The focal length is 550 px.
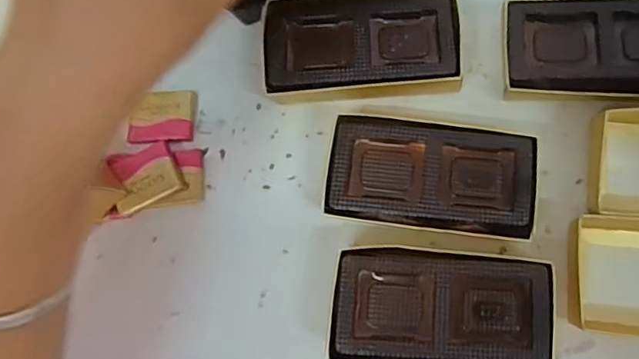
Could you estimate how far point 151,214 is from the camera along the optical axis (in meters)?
0.356

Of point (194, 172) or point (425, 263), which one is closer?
point (425, 263)

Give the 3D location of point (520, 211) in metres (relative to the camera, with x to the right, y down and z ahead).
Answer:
(0.108, 0.018, 0.286)

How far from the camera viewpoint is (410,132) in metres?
0.306

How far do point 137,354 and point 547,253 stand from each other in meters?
0.242

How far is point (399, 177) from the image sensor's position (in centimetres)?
30.7

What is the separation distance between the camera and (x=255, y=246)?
1.129 feet

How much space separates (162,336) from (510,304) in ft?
0.650

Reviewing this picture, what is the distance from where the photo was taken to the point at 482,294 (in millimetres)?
289

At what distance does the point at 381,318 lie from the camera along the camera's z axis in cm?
29.7

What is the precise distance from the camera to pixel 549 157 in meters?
0.315

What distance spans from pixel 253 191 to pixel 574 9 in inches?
8.66

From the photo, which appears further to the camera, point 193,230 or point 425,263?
point 193,230

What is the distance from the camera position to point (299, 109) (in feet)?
1.151

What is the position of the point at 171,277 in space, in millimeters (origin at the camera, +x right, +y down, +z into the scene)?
(-83, 55, 353)

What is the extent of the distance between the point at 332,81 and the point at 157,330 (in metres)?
0.175

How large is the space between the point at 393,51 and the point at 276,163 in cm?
10.0

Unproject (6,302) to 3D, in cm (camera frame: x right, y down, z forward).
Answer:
(-11.4, 4.4, 23.6)

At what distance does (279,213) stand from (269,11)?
12.1 cm

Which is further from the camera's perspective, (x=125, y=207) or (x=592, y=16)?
(x=125, y=207)

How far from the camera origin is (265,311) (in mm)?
338
